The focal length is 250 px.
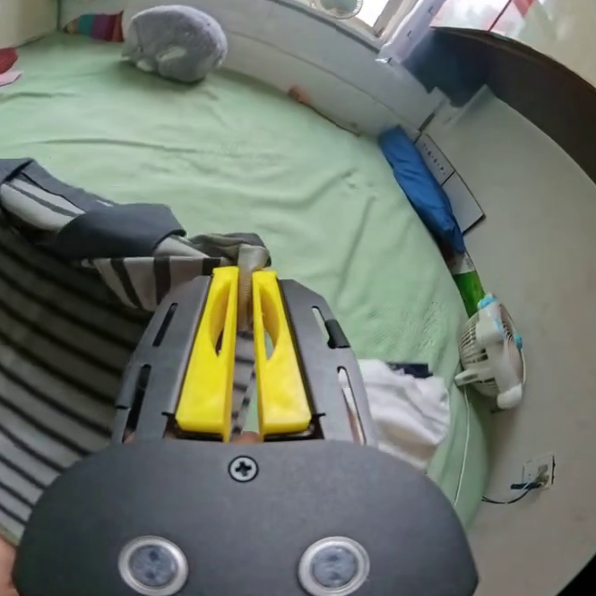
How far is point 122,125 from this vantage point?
0.43 metres

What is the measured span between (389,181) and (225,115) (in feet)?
2.26

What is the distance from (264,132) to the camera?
2.302 ft

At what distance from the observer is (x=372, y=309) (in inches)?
21.06

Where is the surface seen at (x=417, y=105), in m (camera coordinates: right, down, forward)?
(0.732, -1.055, 1.102)

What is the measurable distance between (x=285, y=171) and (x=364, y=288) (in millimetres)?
372

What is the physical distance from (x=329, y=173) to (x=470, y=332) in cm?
62.0

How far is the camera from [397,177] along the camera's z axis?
3.338ft

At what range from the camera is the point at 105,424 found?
0.20 meters

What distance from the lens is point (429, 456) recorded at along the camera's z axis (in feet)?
1.18

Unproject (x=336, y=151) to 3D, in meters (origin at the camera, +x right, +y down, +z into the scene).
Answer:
(0.166, -0.555, 0.865)

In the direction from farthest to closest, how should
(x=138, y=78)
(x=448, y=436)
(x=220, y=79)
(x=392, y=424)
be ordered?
(x=220, y=79)
(x=138, y=78)
(x=448, y=436)
(x=392, y=424)

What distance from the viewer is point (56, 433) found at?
0.552 ft

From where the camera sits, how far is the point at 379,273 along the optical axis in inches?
23.71

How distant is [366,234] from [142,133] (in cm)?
64.0

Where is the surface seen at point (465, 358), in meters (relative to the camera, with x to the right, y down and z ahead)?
(0.459, 0.168, 0.602)

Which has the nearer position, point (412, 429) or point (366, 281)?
point (412, 429)

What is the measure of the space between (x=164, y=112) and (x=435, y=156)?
1303mm

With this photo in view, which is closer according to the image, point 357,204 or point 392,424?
point 392,424

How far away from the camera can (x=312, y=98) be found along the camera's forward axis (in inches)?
41.38

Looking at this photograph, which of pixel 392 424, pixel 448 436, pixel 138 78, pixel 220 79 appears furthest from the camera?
pixel 220 79

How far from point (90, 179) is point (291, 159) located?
54.5cm
